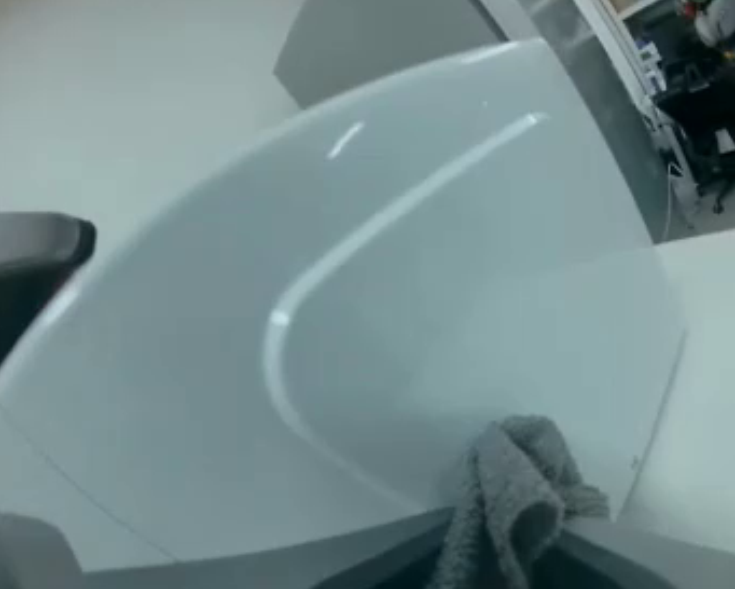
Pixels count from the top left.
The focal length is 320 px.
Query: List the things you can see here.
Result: There's a grey towel, a large glossy pale panel with a curved ridge or reflection, a pale floor, a grey block-like shape, and a cluttered area with a dark chair at the top right.
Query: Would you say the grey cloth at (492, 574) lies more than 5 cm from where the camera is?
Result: yes
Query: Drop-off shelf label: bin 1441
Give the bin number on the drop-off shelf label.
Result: Bin 1441
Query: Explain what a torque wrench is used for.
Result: It's used to tighten a bolt or nut to a specific torque.
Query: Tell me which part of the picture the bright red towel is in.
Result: The towel isn't red but grey, and it's near the bottom of the picture, right of centre.
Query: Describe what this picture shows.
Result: A grey towel is held at the bottom of the view against a large, smooth, pale curved panel, with a pale floor and a cluttered work area behind it.
